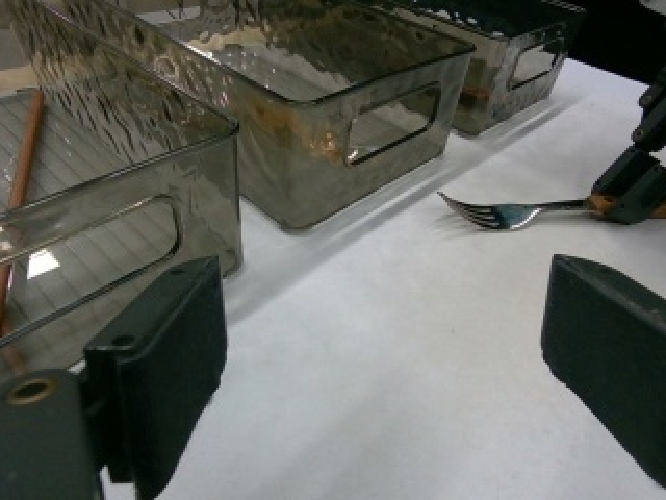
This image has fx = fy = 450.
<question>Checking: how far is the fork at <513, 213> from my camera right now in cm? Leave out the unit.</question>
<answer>27.6</answer>
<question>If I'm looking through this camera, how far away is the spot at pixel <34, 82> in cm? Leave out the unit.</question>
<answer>34.7</answer>
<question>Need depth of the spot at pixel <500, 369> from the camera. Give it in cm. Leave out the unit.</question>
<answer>19.6</answer>
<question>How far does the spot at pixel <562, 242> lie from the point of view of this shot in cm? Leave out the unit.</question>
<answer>26.5</answer>
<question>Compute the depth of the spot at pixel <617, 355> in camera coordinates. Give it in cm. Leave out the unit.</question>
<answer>7.6</answer>
